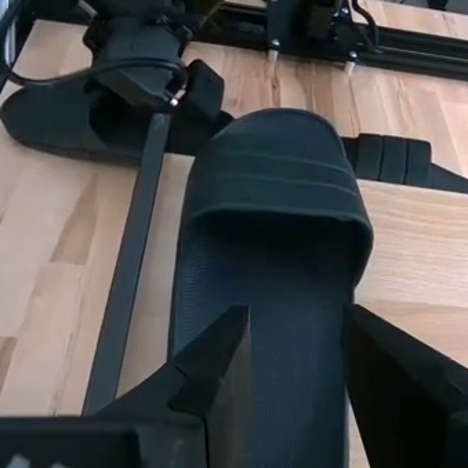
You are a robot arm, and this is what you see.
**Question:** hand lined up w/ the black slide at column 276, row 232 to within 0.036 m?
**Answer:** Yep.

